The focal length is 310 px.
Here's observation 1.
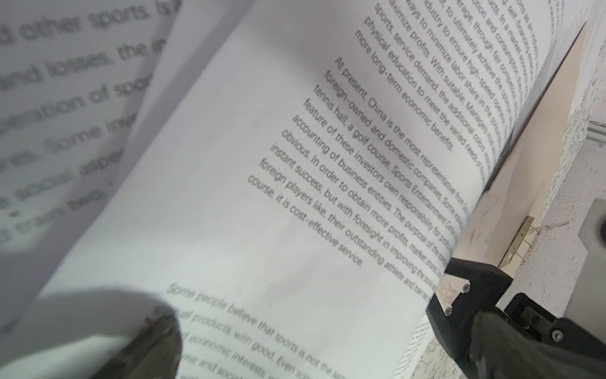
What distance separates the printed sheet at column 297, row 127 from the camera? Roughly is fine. 94 millimetres
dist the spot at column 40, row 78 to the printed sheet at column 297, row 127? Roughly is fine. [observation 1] 57 millimetres
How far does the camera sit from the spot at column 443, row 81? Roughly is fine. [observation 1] 132 millimetres
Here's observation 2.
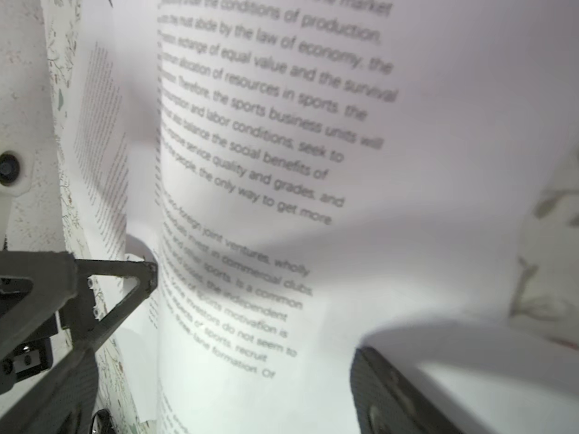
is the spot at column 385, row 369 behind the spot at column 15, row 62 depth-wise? no
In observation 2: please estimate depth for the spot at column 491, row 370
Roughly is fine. 87 millimetres
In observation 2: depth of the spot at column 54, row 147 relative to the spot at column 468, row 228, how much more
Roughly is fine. 338 millimetres
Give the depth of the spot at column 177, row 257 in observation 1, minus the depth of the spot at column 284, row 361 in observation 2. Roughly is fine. -44 millimetres
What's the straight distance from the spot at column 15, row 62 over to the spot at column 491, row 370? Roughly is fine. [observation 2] 550 millimetres
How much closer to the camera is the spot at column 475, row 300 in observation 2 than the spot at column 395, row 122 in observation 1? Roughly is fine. 38 millimetres
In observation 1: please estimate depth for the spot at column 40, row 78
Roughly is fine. 57 millimetres
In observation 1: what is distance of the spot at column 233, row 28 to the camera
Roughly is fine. 71 millimetres
